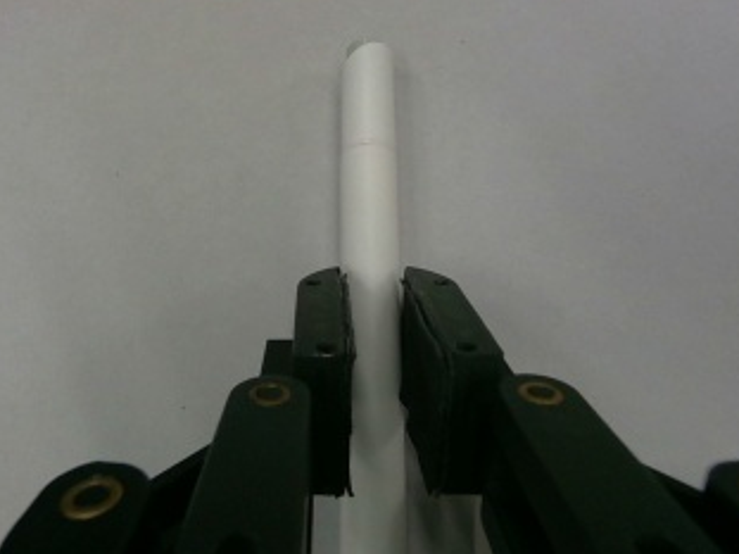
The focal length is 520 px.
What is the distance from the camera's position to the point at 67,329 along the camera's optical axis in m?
0.12

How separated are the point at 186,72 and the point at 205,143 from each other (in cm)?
2.3

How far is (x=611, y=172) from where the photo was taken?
0.12m

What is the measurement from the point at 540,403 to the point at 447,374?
12mm

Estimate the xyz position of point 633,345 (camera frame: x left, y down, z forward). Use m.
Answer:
(-0.054, 0.014, 0.112)

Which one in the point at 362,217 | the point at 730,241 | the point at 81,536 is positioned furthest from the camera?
the point at 730,241

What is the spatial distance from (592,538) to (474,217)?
83 mm

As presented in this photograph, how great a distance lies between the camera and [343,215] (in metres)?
0.10

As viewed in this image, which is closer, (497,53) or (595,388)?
(595,388)

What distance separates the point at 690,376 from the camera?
0.361 ft

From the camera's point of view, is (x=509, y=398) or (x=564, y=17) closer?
(x=509, y=398)

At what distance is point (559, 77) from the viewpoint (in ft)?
0.43

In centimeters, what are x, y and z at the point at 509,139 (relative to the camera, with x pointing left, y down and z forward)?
(-3.3, -3.3, 12.6)

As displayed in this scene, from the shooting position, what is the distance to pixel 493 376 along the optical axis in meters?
0.07

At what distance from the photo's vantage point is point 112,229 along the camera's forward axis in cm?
12.3

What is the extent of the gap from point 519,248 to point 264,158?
6.4 cm

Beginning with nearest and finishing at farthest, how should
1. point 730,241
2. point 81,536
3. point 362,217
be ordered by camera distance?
point 81,536
point 362,217
point 730,241

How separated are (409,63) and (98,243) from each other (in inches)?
3.57

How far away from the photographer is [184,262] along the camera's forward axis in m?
0.12

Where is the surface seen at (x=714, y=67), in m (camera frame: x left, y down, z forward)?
(-0.082, -0.050, 0.130)

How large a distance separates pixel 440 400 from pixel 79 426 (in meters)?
0.09

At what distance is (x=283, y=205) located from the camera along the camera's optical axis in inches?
4.85

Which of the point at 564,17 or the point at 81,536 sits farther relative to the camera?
the point at 564,17
